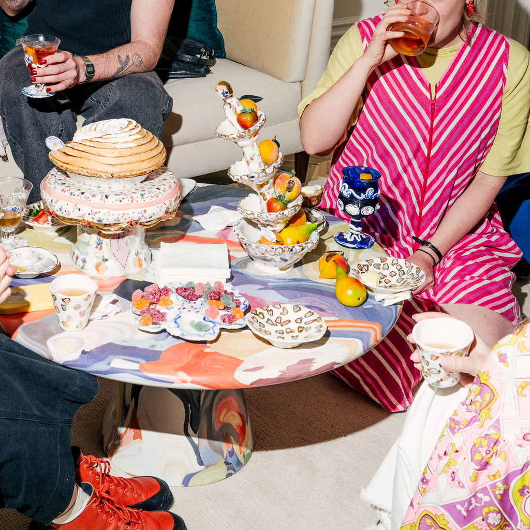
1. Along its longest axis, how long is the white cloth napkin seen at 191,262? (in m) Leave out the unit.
0.17
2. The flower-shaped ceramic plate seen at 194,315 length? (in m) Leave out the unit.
0.22
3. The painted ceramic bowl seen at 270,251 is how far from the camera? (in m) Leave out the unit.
2.21
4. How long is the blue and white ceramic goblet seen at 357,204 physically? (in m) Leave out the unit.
0.19
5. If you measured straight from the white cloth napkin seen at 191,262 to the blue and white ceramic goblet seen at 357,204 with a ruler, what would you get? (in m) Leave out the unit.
0.43
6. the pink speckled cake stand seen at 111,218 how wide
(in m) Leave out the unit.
0.27
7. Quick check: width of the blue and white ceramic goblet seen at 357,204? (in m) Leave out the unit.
0.10
